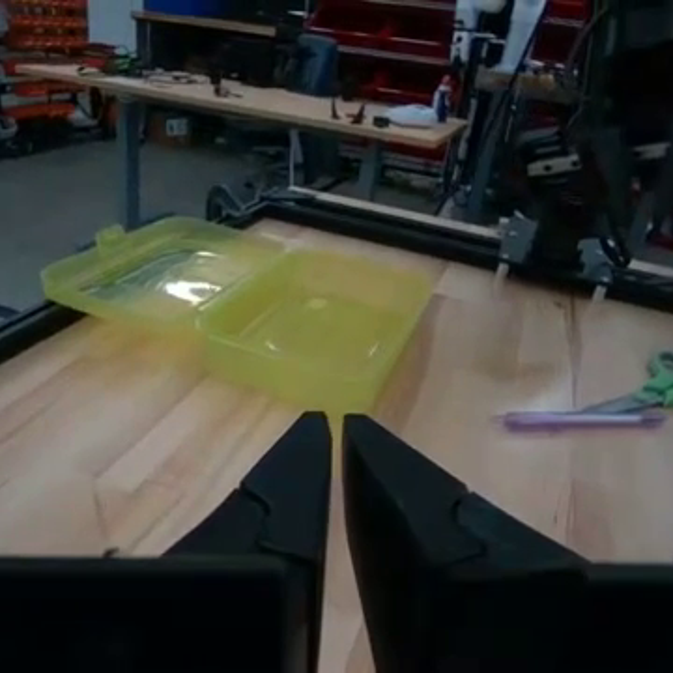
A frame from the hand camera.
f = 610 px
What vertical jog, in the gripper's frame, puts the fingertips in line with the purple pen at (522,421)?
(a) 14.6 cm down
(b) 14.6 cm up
(a) 14.6 cm down
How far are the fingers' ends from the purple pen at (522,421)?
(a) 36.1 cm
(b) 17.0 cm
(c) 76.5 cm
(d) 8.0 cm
(a) 36.1 cm
